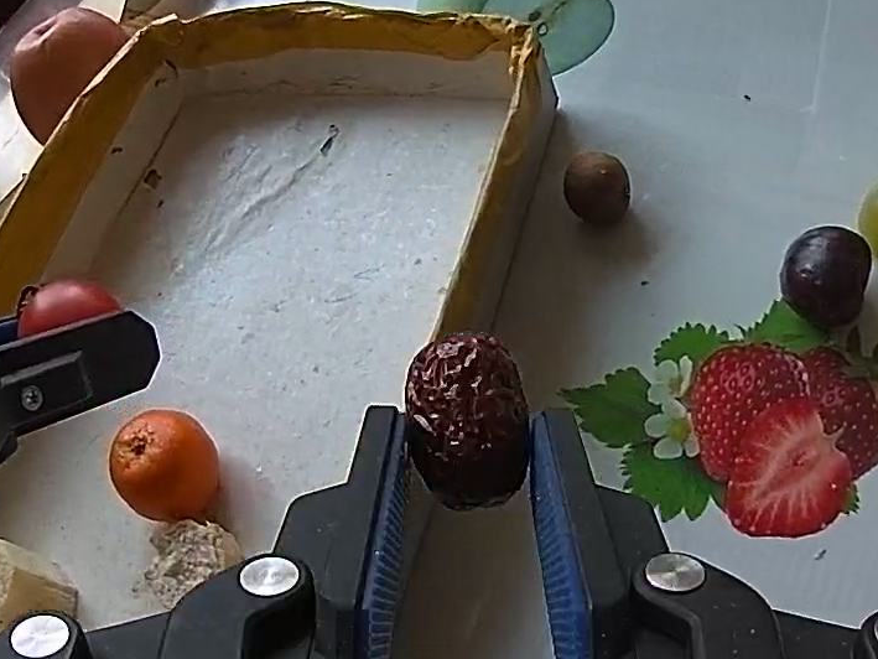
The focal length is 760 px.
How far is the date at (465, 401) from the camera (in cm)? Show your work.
Actual span: about 2.9 cm
Edge pixels: (460, 334), (475, 508)
Apparent span = sqrt((475 - 460)^2 + (508 - 334)^2) = 175 px
Distance = focal length * actual span / apparent span = 760 * 2.9 / 175 = 12.6 cm
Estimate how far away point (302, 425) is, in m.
0.23
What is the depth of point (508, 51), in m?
0.26
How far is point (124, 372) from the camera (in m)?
0.16
